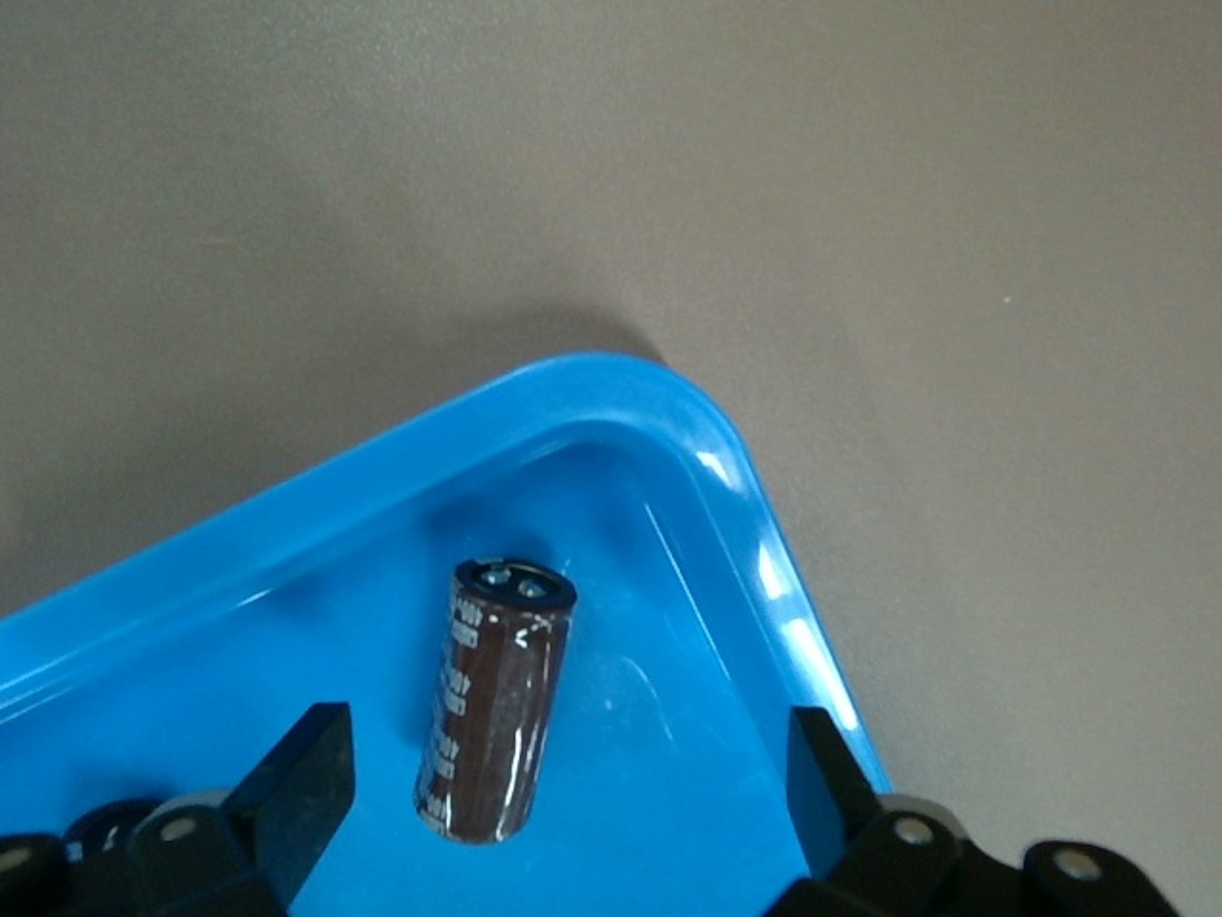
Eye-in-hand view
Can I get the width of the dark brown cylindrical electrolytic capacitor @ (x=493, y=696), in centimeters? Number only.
2.6
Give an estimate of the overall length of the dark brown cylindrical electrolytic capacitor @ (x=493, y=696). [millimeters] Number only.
66
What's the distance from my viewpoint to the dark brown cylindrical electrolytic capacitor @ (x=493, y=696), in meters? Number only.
0.159
